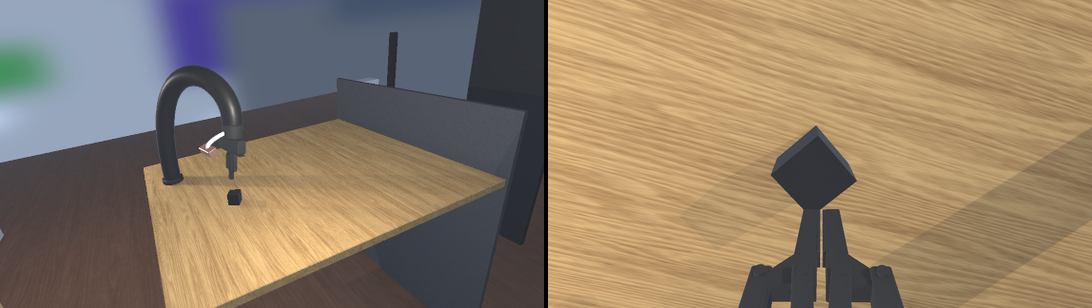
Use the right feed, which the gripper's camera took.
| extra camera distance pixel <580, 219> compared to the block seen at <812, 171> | 4.7 centimetres. |
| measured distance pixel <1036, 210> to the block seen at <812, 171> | 21.5 centimetres. |
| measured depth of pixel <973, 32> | 21.0 centimetres. |
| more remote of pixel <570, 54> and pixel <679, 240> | Pixel <679, 240>. |
